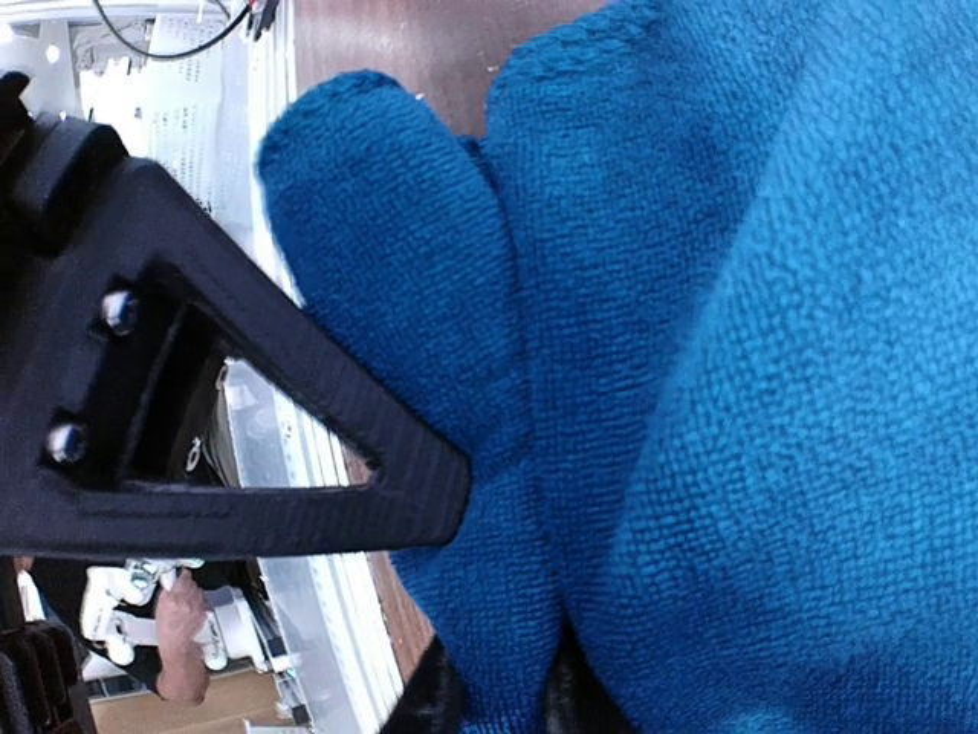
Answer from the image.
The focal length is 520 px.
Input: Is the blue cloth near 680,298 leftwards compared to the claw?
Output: no
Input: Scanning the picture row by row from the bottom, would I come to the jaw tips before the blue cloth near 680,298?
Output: yes
